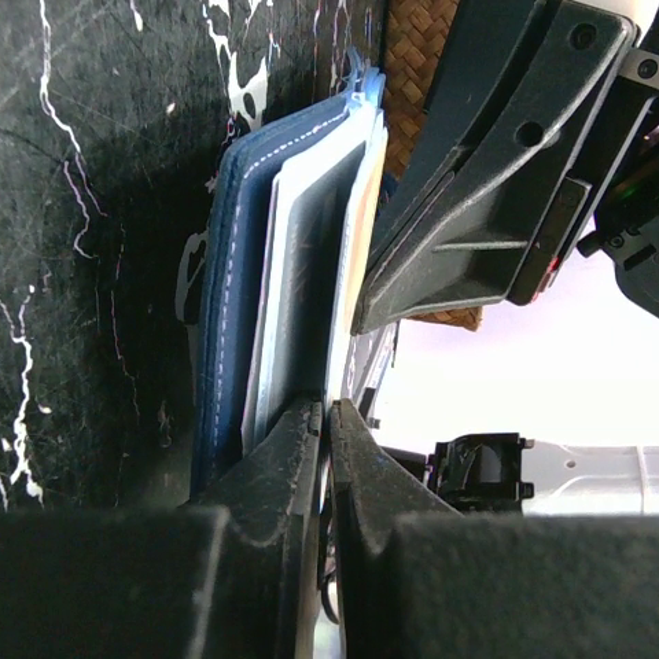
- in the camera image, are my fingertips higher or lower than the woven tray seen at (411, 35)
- Lower
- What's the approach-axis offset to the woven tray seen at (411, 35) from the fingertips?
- 247 mm
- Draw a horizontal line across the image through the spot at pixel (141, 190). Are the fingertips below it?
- Yes
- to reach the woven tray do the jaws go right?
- Yes
